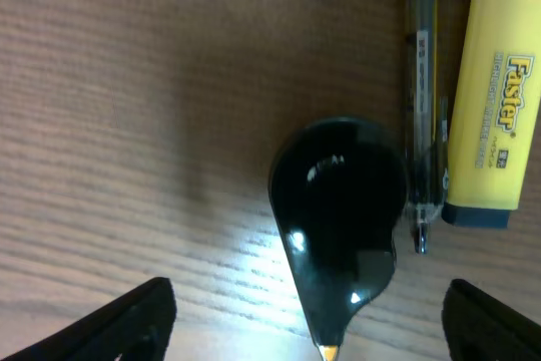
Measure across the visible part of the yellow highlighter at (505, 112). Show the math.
True size ≈ 2.4 cm
Edges: (455, 104), (535, 117)
Size in pixels = √((535 - 455)² + (117 - 104)²) = 81 px
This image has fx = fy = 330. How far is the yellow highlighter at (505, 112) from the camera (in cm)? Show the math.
Depth = focal length × true size / size in pixels = 330 × 2.4 / 81 = 9.8 cm
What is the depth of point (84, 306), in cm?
13.9
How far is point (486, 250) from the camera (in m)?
0.126
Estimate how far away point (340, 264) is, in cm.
11.0
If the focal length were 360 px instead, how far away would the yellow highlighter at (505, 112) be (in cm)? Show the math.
Depth = focal length × true size / size in pixels = 360 × 2.4 / 81 = 10.7 cm
